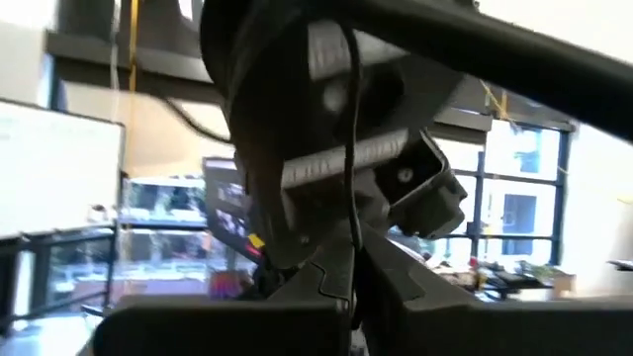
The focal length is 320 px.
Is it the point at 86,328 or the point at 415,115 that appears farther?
the point at 86,328

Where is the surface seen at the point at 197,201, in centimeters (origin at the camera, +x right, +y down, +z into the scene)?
(-123.9, 21.8, 315.6)

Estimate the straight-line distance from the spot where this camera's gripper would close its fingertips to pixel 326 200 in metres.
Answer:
0.04

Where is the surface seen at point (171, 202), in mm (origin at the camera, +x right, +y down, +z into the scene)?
(-1457, 222, 3074)

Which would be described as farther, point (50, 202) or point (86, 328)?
point (86, 328)

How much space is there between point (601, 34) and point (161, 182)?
4.54 metres

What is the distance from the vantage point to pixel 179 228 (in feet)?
10.16

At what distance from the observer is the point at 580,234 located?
4.44 m

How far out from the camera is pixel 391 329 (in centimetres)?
6.4

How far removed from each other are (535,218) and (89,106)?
5.54m

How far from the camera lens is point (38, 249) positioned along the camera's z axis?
226.1cm

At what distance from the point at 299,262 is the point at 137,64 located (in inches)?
131.81

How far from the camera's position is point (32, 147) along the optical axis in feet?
7.01

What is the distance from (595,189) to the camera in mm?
4300

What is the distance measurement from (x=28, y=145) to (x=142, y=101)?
3.244 feet

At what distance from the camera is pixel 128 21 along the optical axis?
2802mm

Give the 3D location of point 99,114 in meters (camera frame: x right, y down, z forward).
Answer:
(-1.962, -0.572, 2.782)

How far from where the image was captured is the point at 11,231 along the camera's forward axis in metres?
2.09

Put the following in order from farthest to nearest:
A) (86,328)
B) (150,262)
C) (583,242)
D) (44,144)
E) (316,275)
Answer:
(583,242)
(150,262)
(86,328)
(44,144)
(316,275)

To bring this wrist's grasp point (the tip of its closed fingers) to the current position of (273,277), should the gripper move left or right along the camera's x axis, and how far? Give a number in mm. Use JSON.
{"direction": "left", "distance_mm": 55}

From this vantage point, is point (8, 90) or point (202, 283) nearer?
point (8, 90)

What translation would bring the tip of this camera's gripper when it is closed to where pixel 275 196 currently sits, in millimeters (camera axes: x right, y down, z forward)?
(-30, -12, 21)

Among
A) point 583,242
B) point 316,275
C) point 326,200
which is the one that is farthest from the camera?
point 583,242

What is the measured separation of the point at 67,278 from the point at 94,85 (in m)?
1.68

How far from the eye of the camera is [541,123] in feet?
14.50

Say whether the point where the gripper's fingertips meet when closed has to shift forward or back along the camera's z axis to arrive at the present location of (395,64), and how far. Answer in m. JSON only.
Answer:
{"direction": "back", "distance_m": 0.025}

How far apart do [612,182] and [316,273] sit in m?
5.62
